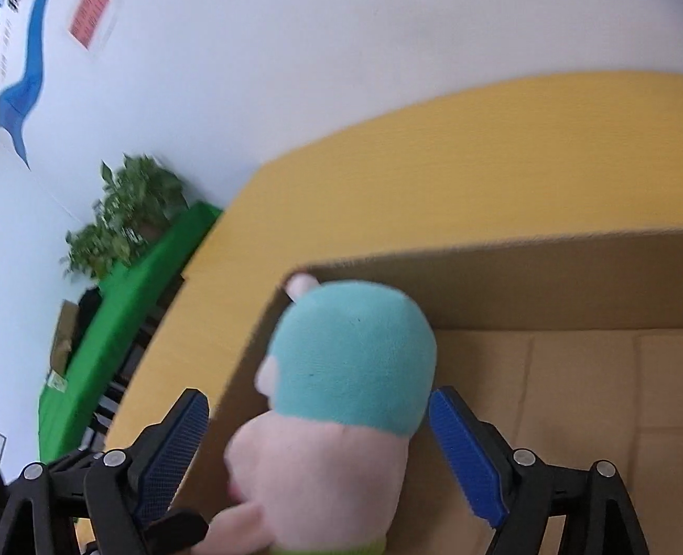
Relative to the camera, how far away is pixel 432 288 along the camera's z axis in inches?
7.53

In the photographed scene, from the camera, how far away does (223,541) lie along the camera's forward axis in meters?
0.106

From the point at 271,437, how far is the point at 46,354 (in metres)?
2.419

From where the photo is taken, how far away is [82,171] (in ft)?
3.747

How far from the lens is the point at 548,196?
25.0 cm

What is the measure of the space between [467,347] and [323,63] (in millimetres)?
601

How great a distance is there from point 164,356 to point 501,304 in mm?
495

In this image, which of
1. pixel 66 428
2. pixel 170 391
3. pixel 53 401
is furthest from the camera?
pixel 53 401

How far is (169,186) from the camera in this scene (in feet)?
3.069

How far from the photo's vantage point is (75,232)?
1.670 meters

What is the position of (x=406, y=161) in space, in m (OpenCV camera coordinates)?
(0.091, -0.161, 0.425)

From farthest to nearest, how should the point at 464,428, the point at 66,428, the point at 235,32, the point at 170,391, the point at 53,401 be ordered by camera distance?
the point at 53,401, the point at 66,428, the point at 235,32, the point at 170,391, the point at 464,428

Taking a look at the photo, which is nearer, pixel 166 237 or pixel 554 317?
pixel 554 317

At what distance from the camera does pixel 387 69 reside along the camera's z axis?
0.521 meters

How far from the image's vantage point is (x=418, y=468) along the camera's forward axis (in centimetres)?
16.5

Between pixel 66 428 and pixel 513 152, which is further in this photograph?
pixel 66 428

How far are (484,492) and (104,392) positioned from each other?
3.513 ft

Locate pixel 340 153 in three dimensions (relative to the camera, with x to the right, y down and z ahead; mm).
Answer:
(1, -232, 575)

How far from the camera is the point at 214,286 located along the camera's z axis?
0.512 metres

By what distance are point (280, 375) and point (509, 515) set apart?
118 millimetres

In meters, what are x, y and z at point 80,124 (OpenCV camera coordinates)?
(-1.002, -0.640, 0.860)

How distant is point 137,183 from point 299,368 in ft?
3.335
